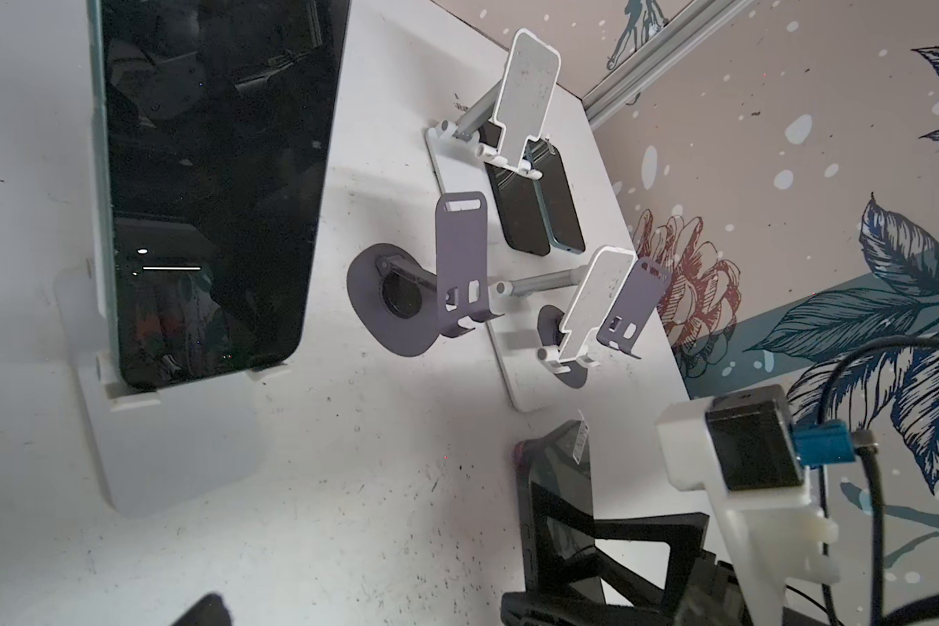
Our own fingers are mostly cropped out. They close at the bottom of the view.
<question>how far is the white phone stand near (172, 460) off the gripper centerline, left or right?</question>
<answer>Left by 12.7 cm.</answer>
<question>Would lining up on the dark phone near (215, 160) mean heading right? (Y/N)</question>
<answer>N.</answer>
<question>wrist view, fingers at the dark phone near (215, 160), up or down?</question>
<answer>Up.</answer>
<question>Range to the white phone stand near (172, 460)?</question>
<answer>21.4 cm.</answer>
<question>5 cm forward along the gripper axis — would that still leave it short of the dark phone near (215, 160)? (Y/N)</question>
<answer>Y.</answer>
